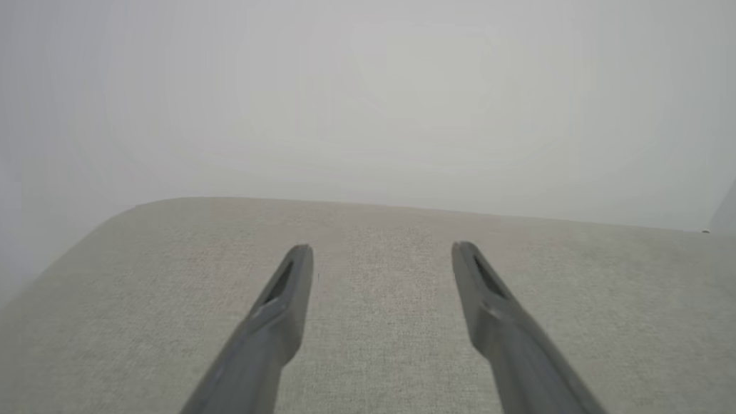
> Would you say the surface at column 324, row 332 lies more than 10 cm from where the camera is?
yep
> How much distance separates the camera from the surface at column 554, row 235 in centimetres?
Depth: 38.7 cm.
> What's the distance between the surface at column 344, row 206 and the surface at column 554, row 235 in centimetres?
About 25.0 cm.
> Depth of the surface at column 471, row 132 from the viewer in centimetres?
The surface at column 471, row 132 sits about 58.0 cm away.
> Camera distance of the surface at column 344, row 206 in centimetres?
Approximately 44.5 cm.
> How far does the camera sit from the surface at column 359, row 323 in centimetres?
Roughly 27.5 cm.
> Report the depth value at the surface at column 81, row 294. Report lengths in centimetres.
I'd say 30.7 cm.
